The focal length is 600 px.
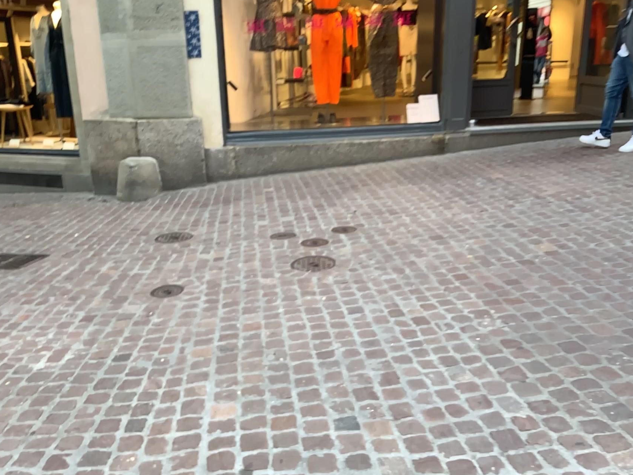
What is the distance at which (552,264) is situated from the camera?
349 centimetres

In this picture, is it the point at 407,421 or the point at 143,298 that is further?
the point at 143,298

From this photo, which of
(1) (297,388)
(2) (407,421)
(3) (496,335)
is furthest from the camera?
(3) (496,335)

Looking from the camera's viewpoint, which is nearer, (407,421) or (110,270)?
(407,421)

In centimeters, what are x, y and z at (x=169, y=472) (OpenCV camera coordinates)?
(-49, 77, 197)

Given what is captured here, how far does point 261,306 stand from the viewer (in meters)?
3.25

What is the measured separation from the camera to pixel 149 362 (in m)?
2.71

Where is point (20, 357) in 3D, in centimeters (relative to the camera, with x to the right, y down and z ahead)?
(-142, 58, 284)

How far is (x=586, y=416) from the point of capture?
2126mm

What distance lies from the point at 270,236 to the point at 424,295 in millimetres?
1591

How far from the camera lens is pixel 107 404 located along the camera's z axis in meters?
2.38

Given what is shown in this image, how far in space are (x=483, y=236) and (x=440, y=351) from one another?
1.62 m

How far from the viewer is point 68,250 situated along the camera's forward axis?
4.55 meters

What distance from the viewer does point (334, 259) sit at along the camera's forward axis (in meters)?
3.90

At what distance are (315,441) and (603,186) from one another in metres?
3.92

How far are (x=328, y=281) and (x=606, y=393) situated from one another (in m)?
1.65

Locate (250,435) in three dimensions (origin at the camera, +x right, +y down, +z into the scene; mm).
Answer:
(-236, 708, 2139)

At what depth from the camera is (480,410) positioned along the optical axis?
7.22ft

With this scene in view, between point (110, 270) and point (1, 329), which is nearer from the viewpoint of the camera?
point (1, 329)

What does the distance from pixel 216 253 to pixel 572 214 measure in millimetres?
2553

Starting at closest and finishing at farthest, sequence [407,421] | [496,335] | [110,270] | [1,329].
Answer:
[407,421] → [496,335] → [1,329] → [110,270]

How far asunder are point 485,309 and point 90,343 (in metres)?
1.97

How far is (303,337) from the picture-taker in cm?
285
